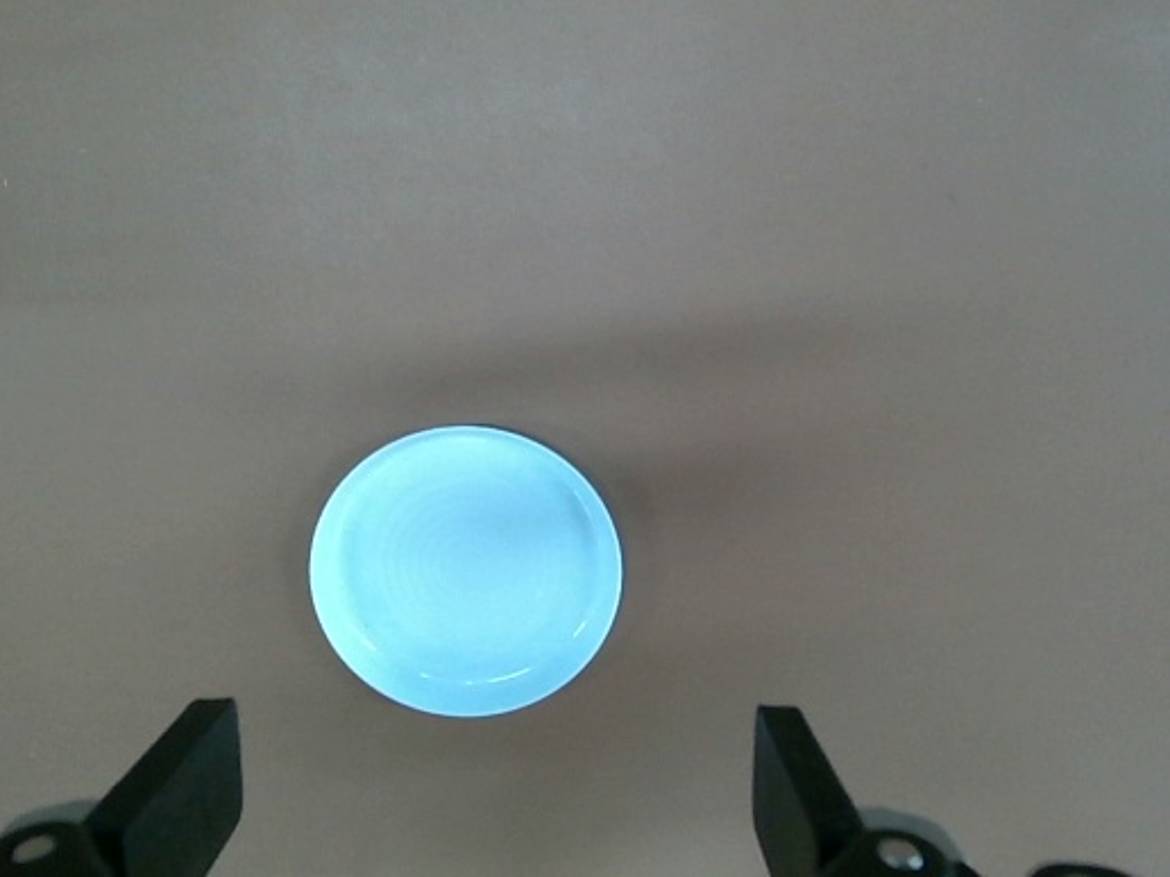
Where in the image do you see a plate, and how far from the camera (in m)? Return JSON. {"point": [470, 574], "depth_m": 0.537}
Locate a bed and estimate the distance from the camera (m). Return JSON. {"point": null, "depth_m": null}
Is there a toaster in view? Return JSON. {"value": false}
